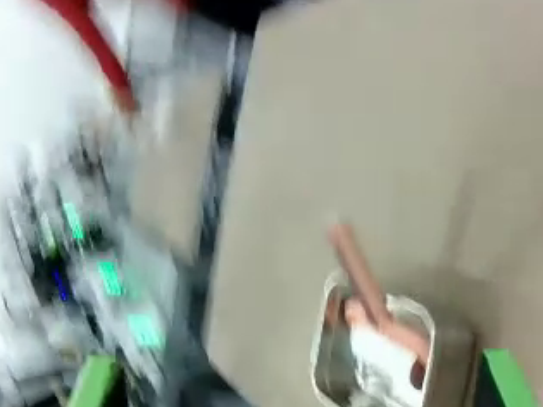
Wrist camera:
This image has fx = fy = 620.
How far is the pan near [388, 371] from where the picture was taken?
The camera sees the pan near [388, 371] at a depth of 23.8 in.
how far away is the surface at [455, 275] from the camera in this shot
The camera is separated from the surface at [455, 275] by 21.1 in.
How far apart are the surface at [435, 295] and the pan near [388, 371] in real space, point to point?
The estimated distance from the pan near [388, 371] to the surface at [435, 295] is 4.0 in.
